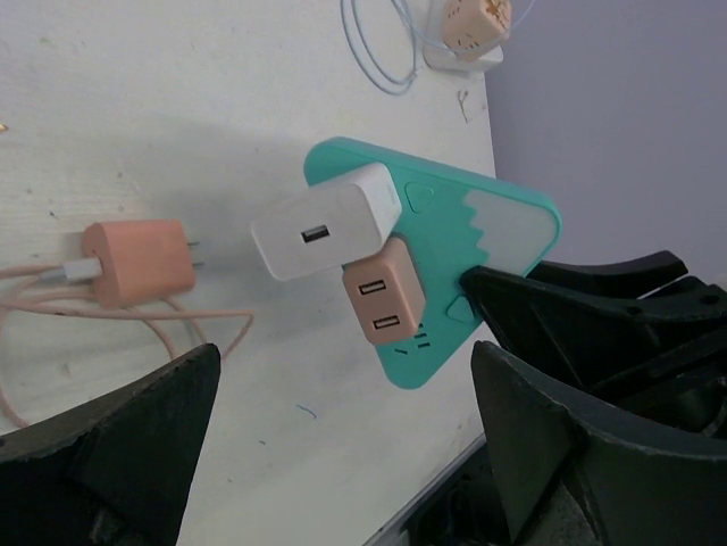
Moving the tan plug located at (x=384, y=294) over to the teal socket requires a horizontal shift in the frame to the right.
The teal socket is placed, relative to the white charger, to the right in this shot.
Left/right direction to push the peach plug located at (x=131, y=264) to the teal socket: right.
